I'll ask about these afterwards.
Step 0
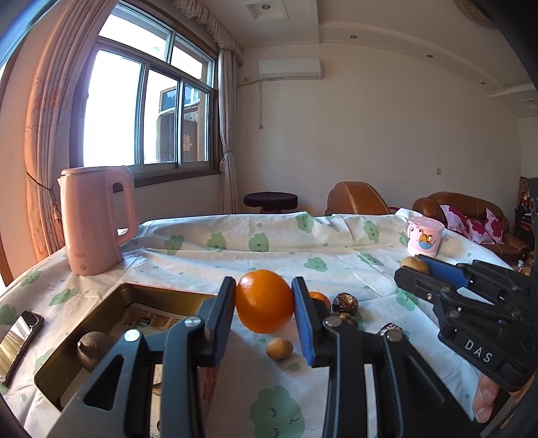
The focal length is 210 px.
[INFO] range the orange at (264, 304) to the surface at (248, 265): 0.28 meters
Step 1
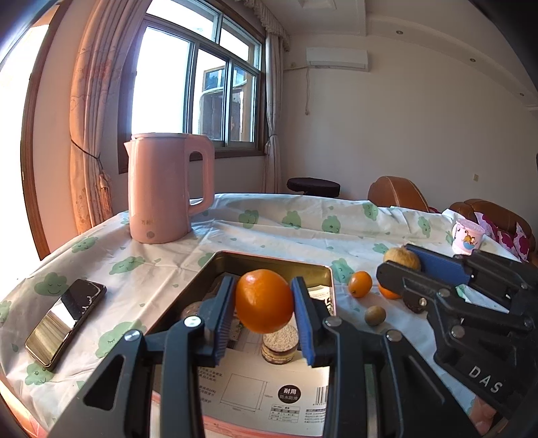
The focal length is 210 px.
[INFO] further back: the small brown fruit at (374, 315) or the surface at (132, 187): The surface at (132, 187)
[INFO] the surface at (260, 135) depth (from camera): 2.25 meters
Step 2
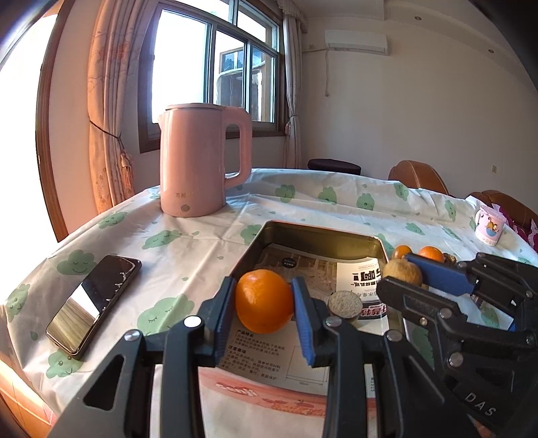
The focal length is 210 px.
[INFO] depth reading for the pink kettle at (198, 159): 0.35 meters
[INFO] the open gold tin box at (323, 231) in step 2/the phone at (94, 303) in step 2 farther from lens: The open gold tin box
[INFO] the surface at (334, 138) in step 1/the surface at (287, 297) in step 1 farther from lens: The surface at (334, 138) in step 1
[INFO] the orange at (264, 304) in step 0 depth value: 0.10 meters
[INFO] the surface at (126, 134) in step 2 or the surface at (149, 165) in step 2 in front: The surface at (126, 134) in step 2
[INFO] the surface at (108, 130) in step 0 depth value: 0.94 meters
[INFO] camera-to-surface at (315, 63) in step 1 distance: 1.91 meters
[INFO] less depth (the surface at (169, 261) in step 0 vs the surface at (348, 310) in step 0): The surface at (348, 310) in step 0
